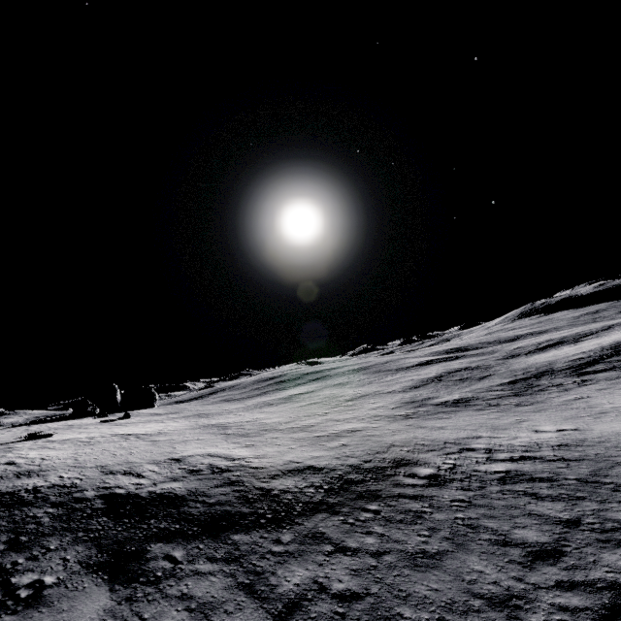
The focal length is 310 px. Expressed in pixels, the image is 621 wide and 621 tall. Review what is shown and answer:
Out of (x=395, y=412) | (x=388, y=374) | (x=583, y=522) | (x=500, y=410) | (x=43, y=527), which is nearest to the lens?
(x=583, y=522)

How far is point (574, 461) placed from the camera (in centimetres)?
1477

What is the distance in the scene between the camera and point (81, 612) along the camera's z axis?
10273mm

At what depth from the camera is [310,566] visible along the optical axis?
442 inches

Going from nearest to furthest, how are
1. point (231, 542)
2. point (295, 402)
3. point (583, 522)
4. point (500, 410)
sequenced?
point (583, 522)
point (231, 542)
point (500, 410)
point (295, 402)

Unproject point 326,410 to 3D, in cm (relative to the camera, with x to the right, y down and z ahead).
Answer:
(199, 1247, 3856)

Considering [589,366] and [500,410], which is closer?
[500,410]

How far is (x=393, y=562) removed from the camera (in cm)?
1070

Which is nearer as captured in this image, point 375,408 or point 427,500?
point 427,500

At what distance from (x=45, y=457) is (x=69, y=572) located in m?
16.8

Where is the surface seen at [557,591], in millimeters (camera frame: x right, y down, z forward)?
(6785, 7718, 8531)

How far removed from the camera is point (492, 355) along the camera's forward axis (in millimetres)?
59500

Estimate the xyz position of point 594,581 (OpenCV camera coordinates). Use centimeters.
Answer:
(783, 748, 856)

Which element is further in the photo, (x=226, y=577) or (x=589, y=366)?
(x=589, y=366)

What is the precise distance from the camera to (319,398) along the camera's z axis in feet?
171

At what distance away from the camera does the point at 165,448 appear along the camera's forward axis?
26.8 metres

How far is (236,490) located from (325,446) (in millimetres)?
8002

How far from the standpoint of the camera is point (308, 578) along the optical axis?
34.9ft

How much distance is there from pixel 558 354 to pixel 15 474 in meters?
57.6

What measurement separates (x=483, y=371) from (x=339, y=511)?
1476 inches

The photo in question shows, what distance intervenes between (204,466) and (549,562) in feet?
64.8

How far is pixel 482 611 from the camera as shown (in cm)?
838

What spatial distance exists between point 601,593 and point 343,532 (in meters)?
8.04
